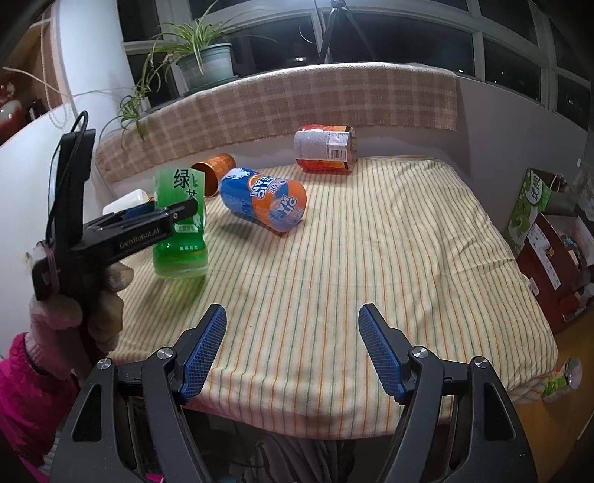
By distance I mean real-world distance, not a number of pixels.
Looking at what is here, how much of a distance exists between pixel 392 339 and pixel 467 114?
50.2cm

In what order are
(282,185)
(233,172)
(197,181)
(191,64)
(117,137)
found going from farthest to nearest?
(117,137) > (191,64) > (233,172) > (282,185) > (197,181)

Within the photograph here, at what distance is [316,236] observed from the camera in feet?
0.90

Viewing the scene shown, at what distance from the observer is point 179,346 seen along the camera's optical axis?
0.08m

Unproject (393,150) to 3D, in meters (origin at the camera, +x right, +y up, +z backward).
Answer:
(0.205, 0.196, -0.403)

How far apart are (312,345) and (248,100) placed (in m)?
0.42

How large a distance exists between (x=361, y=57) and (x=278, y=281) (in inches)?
45.02

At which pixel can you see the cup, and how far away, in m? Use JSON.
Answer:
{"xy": [213, 172], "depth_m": 0.400}

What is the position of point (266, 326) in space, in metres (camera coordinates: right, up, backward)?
(-0.024, -0.073, -0.198)

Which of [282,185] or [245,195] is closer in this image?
[282,185]

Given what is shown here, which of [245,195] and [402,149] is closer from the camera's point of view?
[245,195]

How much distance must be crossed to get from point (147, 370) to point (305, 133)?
1.230 ft

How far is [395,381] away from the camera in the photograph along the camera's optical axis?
6.5cm

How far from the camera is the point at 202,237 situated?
0.22 metres

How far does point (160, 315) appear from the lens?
224 millimetres

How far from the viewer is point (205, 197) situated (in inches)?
15.90

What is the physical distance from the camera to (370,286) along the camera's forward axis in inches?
8.22

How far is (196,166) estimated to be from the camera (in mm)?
371
